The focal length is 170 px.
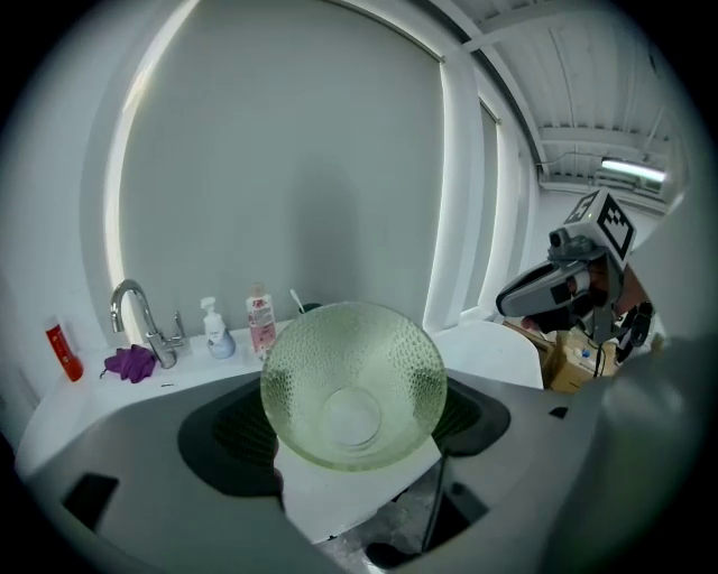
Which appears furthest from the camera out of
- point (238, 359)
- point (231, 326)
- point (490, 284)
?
point (490, 284)

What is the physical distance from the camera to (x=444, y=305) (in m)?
1.04

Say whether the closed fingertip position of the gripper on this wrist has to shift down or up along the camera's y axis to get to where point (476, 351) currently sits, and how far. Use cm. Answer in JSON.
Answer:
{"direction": "down", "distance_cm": 40.7}

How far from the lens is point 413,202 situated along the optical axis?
2.697ft

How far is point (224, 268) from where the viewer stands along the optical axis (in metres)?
0.49

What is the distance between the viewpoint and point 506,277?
1.46 metres

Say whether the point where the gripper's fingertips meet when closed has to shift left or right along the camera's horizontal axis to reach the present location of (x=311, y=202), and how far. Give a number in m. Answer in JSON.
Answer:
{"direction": "left", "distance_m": 0.182}

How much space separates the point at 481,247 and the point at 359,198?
1.31m

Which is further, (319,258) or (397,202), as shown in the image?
(397,202)

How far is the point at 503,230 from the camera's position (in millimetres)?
1374

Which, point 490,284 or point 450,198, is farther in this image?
point 490,284

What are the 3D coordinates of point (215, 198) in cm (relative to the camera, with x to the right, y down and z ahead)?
(-46.1, -28.8, 41.7)

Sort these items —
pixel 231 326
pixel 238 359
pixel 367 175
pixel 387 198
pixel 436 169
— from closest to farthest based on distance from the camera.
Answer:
pixel 238 359 < pixel 231 326 < pixel 367 175 < pixel 387 198 < pixel 436 169

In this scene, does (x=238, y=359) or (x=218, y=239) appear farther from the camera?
(x=218, y=239)

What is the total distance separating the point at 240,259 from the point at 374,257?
56.1cm

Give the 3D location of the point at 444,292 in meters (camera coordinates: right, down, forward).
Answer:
(0.566, 0.031, 1.033)

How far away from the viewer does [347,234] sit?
693 millimetres

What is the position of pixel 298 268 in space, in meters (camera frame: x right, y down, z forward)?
(-0.228, -0.073, 0.632)

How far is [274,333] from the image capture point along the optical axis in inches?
16.64

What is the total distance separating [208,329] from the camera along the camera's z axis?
0.33m

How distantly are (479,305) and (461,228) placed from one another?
1202 mm

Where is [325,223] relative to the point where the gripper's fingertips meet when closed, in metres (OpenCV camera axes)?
(-0.134, -0.304, 0.525)

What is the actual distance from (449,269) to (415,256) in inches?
10.08

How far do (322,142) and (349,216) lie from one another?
1.033 feet

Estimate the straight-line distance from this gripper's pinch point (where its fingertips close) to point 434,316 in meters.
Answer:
1.14

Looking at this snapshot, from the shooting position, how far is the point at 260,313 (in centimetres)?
37.7

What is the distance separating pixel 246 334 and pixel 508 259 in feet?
7.05
